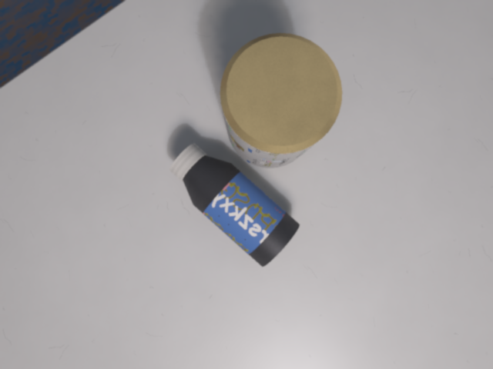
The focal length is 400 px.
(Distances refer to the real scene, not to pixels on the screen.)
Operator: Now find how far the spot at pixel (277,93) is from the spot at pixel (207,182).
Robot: 9 centimetres
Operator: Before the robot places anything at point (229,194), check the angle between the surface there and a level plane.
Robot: 9°
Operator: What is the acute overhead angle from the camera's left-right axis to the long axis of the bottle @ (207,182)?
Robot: 42°
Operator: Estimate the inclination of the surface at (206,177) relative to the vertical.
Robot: 65°
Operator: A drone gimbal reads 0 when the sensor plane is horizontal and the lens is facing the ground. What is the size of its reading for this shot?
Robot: 3°
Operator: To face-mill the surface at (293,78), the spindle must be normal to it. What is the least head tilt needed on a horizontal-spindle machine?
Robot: 90°
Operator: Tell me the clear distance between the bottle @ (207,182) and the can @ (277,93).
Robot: 1 centimetre
